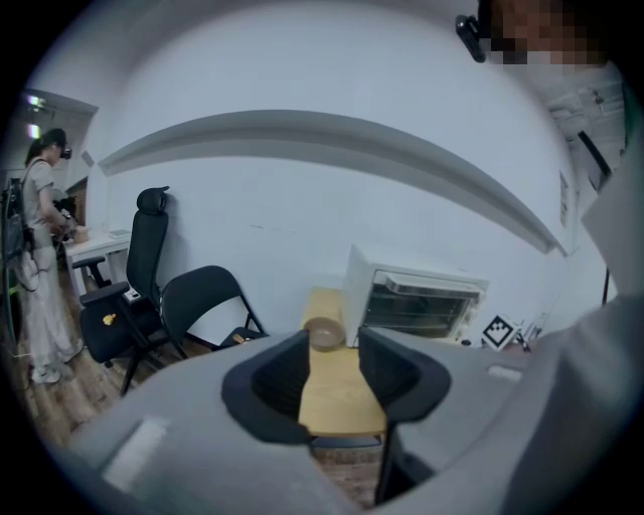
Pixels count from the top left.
**Locate a round brown bowl with one point.**
column 325, row 331

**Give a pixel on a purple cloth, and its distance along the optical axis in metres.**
purple cloth not visible

